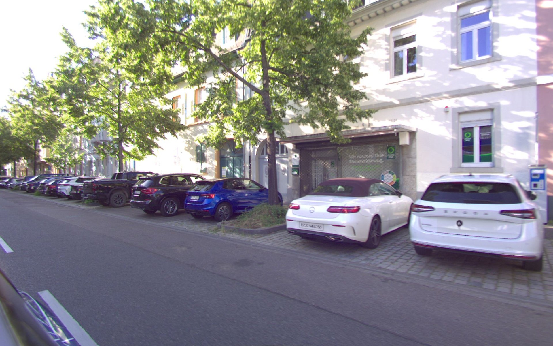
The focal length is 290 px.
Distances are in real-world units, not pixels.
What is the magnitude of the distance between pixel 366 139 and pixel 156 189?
868 cm

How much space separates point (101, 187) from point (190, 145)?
7957 mm

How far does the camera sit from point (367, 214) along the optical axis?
18.3 feet

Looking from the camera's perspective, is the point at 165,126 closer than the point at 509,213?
No

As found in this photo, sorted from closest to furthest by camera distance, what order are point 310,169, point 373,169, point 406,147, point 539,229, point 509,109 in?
point 539,229 < point 509,109 < point 406,147 < point 373,169 < point 310,169

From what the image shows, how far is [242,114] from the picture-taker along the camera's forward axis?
11.3 metres

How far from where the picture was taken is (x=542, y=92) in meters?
8.70

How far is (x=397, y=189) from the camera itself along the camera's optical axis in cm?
743

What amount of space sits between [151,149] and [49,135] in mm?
25303

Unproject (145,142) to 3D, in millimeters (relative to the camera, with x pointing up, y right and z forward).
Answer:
(1821, -7952, 18055)

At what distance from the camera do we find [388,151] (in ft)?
40.8

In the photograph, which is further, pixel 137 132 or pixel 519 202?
pixel 137 132

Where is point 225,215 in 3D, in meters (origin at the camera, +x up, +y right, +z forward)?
(-1.40, -1.55, 9.60)

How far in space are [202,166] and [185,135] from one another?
320cm

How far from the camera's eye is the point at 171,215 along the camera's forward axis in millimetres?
11202

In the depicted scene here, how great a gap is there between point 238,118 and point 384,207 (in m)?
6.93

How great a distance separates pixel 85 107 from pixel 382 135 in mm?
16387

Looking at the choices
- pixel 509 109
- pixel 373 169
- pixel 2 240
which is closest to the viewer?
pixel 2 240

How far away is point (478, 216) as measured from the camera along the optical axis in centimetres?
411

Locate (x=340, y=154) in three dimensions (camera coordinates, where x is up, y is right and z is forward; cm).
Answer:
(82, 327, 1383)

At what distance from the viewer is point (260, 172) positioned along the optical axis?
16.9m

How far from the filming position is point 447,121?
1036 centimetres
